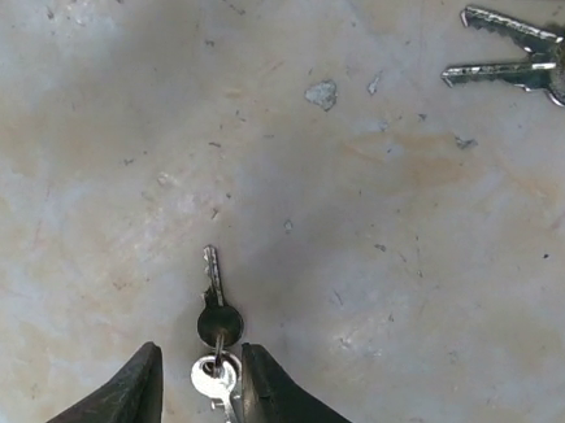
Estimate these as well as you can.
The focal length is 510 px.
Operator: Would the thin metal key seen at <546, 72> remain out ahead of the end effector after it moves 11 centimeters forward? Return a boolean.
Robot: false
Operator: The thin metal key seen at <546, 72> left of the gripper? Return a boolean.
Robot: false
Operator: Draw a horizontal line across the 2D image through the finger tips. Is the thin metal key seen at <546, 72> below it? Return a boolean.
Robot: false
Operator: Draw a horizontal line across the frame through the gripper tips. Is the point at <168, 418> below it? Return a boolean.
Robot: true
